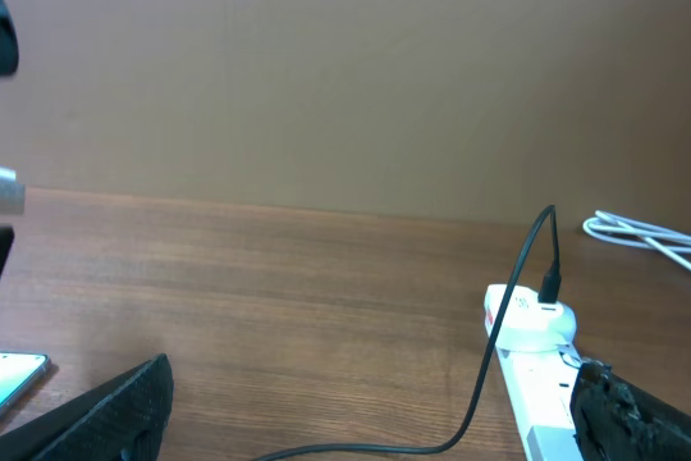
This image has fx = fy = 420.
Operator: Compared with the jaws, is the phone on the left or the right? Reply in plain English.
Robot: For the phone, it's left.
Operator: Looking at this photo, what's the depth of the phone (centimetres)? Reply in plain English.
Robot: Depth: 30.9 cm.
